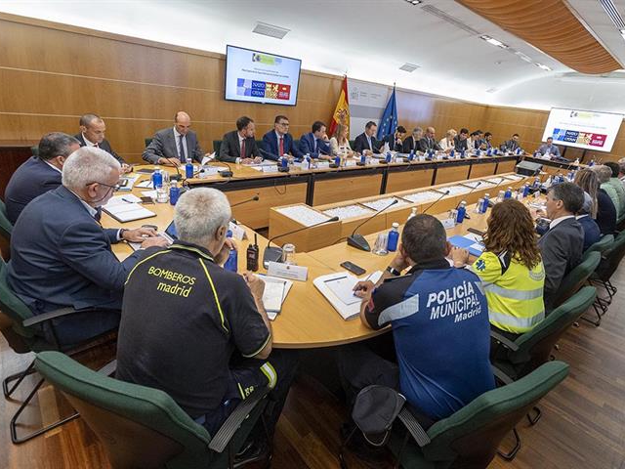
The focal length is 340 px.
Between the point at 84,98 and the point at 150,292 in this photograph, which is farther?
the point at 84,98

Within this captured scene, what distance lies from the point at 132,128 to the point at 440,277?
5277 millimetres

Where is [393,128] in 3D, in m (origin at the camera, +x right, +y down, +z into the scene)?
(2.17, -2.84, 9.04)

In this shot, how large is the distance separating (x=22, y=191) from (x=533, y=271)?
3025 millimetres

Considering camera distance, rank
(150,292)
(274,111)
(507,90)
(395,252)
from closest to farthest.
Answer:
(150,292) < (395,252) < (274,111) < (507,90)

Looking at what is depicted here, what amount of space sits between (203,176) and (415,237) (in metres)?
2.70

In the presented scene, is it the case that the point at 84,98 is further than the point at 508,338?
Yes

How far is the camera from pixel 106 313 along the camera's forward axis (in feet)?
5.56

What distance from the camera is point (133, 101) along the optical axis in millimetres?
5006

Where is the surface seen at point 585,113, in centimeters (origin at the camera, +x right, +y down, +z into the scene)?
(847, -374, 1030)

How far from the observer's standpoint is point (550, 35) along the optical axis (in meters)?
4.74

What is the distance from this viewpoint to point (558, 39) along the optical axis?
16.2ft

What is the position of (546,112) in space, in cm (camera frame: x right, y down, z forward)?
(785, -407, 1117)

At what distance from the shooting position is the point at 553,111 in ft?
35.9

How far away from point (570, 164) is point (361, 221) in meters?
7.96

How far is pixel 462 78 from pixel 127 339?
37.5 feet

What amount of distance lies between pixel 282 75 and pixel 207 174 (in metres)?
3.73

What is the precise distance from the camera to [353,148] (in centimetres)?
705

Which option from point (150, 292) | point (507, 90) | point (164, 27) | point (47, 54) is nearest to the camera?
point (150, 292)

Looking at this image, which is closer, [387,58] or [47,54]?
[47,54]

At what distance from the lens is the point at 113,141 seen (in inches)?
197

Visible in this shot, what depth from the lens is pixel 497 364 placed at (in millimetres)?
1776

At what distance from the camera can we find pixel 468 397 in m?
1.31
